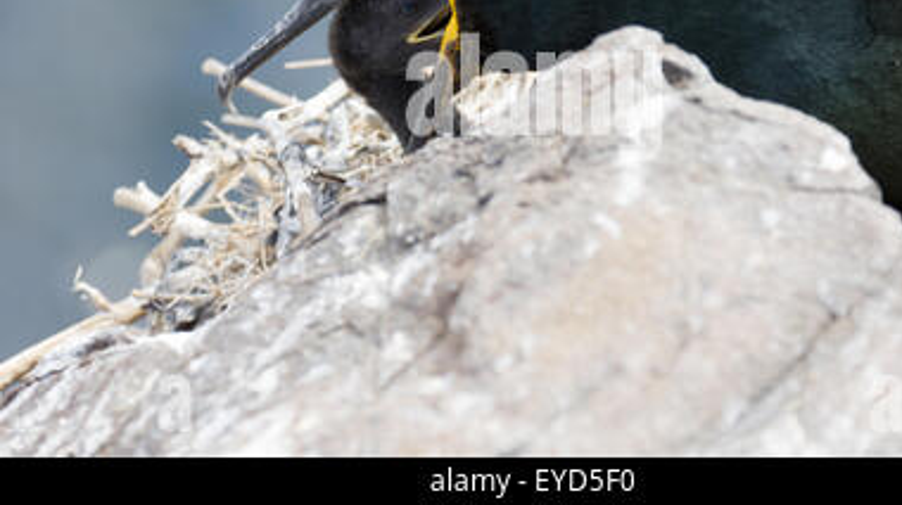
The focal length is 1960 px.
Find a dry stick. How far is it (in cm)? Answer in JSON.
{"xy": [250, 84], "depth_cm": 69.7}
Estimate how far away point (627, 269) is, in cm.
34.5
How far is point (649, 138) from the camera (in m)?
0.363
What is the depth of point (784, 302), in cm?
34.5
